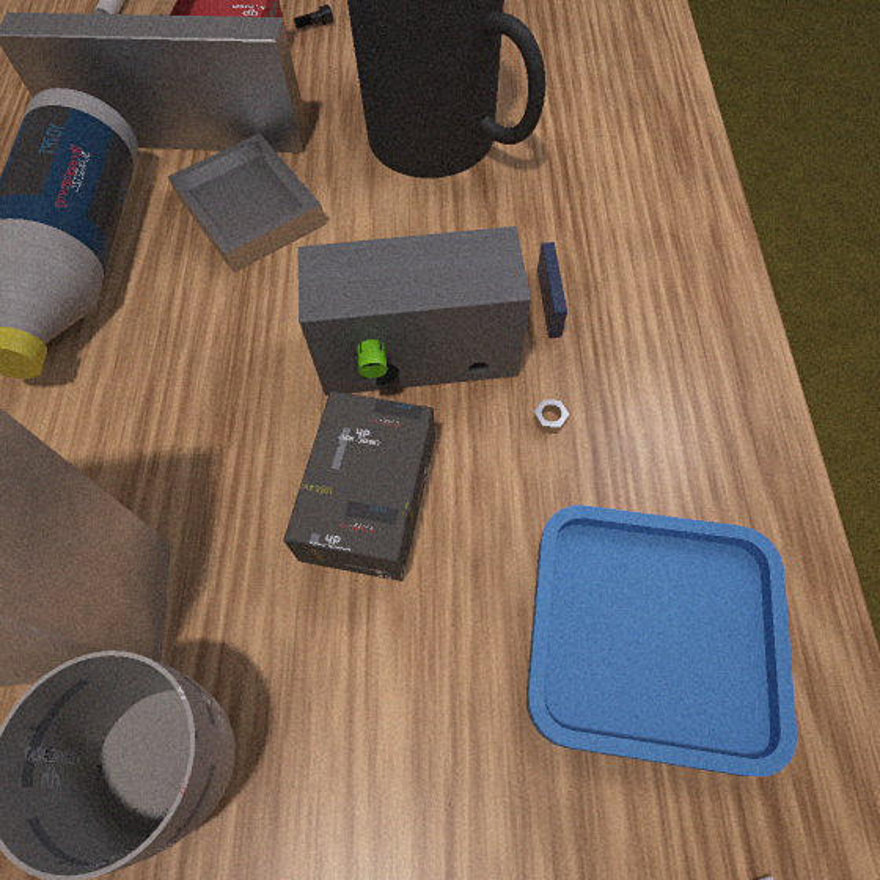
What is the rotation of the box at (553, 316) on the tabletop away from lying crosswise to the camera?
~86 degrees
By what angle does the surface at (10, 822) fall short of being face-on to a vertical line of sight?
~90 degrees
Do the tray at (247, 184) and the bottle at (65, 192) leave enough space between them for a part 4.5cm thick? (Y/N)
N
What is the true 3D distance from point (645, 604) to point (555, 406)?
~11.1cm
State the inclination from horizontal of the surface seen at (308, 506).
~0 degrees
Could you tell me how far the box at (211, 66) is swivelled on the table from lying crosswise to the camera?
~4 degrees
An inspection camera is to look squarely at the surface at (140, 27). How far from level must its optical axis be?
~90 degrees
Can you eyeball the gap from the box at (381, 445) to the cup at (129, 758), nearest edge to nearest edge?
~6.7cm
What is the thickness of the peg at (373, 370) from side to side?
~1.4cm
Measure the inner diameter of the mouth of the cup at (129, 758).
~6.8cm
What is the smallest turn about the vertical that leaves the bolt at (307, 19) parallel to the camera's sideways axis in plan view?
~25 degrees
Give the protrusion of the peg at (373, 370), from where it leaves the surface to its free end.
~1.4cm
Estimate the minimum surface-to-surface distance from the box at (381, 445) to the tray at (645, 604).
~6.3cm
